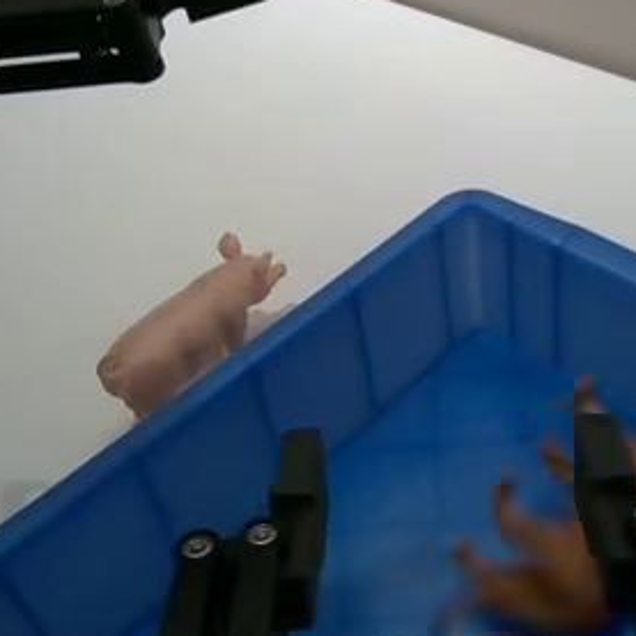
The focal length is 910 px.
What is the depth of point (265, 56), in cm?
60.8
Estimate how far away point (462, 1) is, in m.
0.624
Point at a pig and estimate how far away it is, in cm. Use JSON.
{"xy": [194, 329], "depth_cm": 35.5}
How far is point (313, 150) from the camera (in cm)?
52.2
